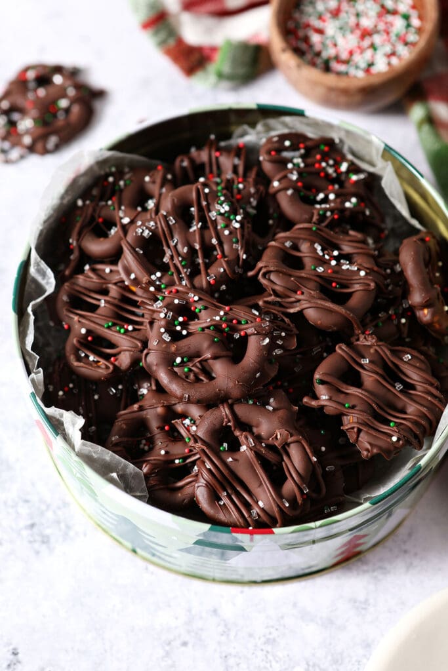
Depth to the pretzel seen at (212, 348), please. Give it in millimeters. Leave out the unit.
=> 474
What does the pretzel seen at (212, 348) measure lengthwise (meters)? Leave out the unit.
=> 0.062
